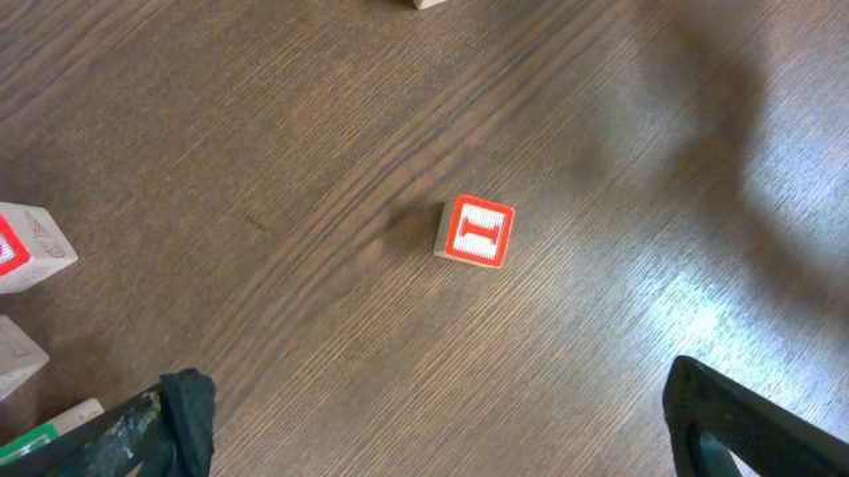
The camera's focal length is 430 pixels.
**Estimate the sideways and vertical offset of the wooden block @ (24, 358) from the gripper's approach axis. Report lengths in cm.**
18.1 centimeters left, then 6.2 centimeters down

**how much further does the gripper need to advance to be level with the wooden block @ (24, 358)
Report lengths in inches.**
Roughly 3.1 inches

